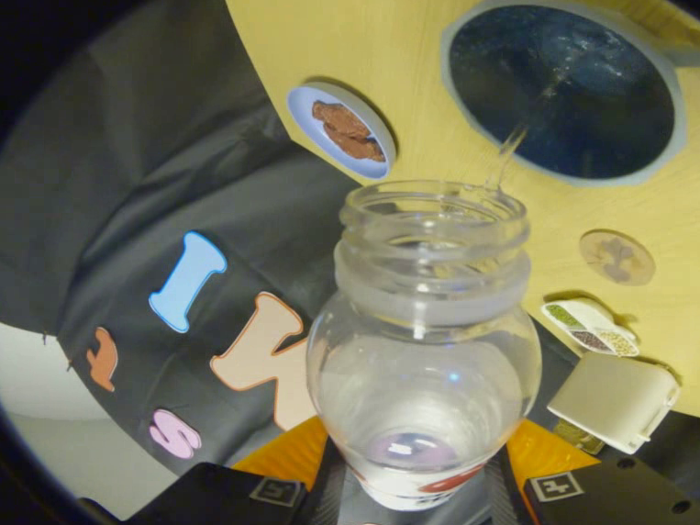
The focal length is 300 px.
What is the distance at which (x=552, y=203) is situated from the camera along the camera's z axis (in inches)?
10.40

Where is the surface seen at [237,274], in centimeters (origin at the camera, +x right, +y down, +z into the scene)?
(-30.2, 3.1, 75.9)

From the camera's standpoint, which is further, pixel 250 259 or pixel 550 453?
pixel 250 259

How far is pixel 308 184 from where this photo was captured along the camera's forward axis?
0.761m

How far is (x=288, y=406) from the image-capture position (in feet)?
2.270

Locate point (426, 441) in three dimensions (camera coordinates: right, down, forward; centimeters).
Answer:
(1.8, 5.6, 6.6)

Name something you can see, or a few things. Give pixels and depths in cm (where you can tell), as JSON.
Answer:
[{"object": "cup", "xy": [563, 91]}, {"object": "small blue dish", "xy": [342, 129], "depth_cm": 40.6}, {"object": "round coaster", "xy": [617, 257], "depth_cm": 23.2}]

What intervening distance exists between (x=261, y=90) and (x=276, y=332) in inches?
33.40

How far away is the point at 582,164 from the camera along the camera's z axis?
0.095 m

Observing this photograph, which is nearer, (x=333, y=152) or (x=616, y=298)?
(x=616, y=298)

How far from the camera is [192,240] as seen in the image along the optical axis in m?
0.785

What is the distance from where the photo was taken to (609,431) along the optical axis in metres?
0.230

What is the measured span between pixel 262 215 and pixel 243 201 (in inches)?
3.14

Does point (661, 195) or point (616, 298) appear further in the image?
point (616, 298)

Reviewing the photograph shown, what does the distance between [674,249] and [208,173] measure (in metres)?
1.014

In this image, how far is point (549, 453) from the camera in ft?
0.220

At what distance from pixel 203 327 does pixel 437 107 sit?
2.594 ft

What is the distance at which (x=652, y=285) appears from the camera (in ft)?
0.679
